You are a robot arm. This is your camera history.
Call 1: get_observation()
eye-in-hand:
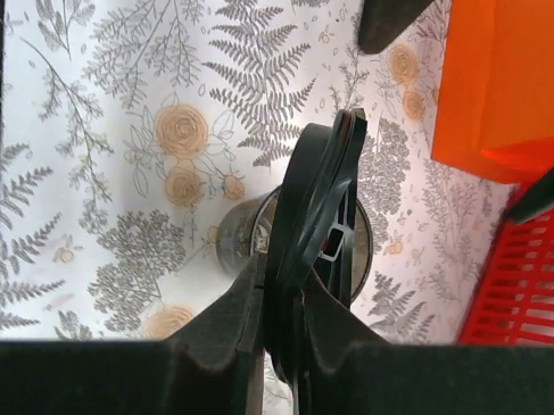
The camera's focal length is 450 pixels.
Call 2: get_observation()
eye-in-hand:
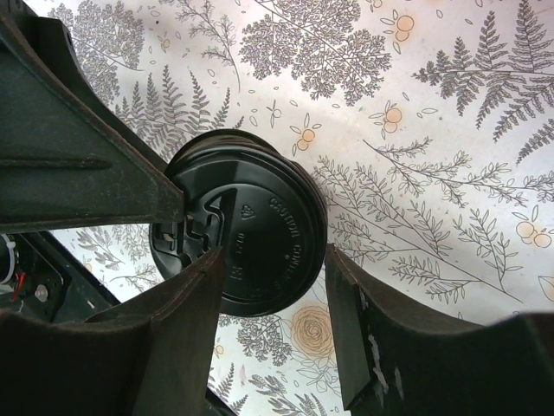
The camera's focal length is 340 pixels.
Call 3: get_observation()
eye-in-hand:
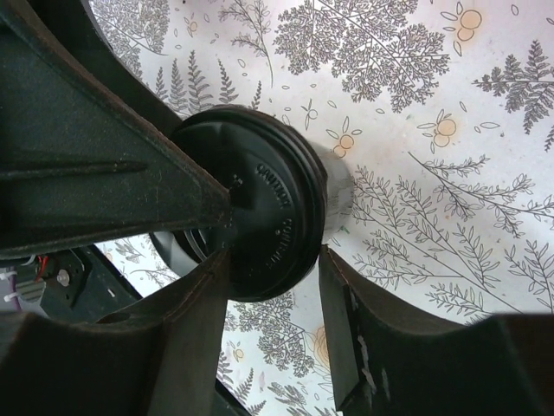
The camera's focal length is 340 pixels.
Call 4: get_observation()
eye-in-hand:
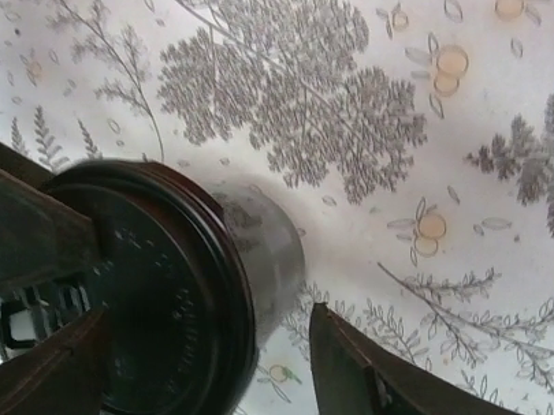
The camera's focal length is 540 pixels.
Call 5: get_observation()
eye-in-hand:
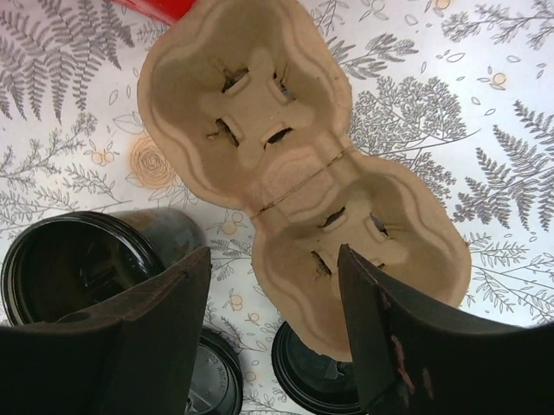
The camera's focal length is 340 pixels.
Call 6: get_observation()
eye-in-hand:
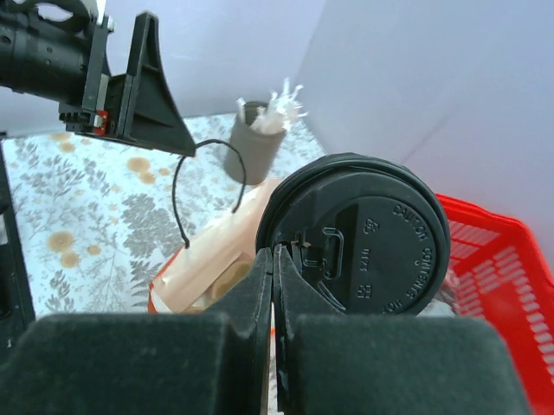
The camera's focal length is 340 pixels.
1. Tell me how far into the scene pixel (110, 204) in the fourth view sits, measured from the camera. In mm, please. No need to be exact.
Roughly 141 mm
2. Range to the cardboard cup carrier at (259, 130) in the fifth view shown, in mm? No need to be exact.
Roughly 220 mm
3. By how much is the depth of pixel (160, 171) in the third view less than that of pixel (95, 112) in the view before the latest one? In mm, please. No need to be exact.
149 mm
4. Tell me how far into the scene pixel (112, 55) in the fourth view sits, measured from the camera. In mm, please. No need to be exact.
Roughly 258 mm
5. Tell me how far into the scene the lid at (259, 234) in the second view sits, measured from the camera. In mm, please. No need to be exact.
Roughly 158 mm
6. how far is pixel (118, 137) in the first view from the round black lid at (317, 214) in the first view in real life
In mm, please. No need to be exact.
Roughly 226 mm
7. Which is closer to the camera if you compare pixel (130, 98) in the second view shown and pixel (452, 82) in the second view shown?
Pixel (452, 82) in the second view shown
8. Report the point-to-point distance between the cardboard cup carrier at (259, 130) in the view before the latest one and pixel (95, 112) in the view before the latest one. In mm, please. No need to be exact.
Roughly 138 mm
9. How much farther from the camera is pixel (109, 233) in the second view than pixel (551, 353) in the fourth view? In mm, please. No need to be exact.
141 mm
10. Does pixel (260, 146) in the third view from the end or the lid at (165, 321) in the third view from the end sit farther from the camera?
Pixel (260, 146) in the third view from the end
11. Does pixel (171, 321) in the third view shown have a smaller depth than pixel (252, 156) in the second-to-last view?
Yes
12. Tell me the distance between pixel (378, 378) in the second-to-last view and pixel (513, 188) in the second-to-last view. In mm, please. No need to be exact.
Roughly 208 mm
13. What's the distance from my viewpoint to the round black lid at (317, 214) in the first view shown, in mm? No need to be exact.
Roughly 122 mm
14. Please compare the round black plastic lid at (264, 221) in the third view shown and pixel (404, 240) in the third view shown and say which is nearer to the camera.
The round black plastic lid at (264, 221) in the third view shown
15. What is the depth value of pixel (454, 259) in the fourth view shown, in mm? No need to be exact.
Roughly 210 mm
